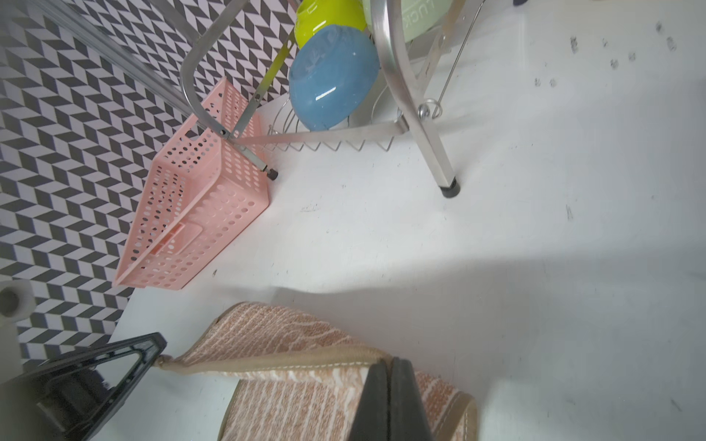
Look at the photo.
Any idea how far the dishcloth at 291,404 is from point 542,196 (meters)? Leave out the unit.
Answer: 0.253
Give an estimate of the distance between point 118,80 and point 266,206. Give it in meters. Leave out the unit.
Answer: 0.582
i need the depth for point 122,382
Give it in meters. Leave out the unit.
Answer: 0.217
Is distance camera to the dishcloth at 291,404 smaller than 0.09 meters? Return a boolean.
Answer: false
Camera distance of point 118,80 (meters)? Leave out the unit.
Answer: 0.586
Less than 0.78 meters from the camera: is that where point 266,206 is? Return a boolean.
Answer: true
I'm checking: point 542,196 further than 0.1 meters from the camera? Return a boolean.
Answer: true
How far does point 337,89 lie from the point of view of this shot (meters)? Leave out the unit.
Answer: 0.240
